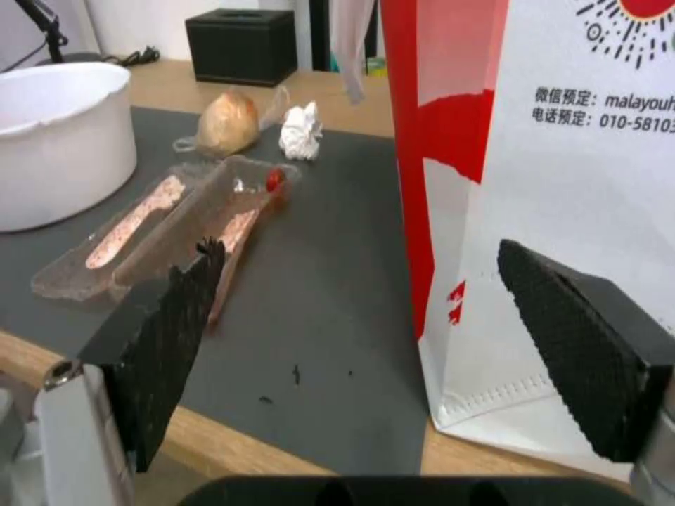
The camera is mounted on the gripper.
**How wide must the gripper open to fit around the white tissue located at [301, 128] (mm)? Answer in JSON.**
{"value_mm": 56}

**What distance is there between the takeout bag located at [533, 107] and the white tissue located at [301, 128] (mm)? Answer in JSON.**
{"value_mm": 369}

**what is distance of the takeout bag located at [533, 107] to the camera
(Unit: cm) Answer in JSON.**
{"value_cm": 14.3}

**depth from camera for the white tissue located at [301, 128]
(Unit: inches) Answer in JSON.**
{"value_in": 18.8}

